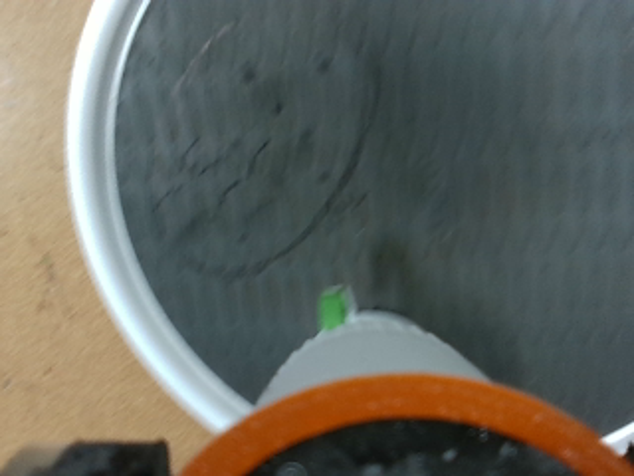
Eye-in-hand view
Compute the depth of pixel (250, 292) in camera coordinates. About 0.273 m.
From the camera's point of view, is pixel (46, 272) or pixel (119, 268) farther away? It would be pixel (46, 272).
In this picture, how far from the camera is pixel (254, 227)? 0.262 m from the camera.
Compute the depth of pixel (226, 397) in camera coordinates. Approximately 0.287 m.
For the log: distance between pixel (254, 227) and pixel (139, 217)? About 0.051 m, straight-line.
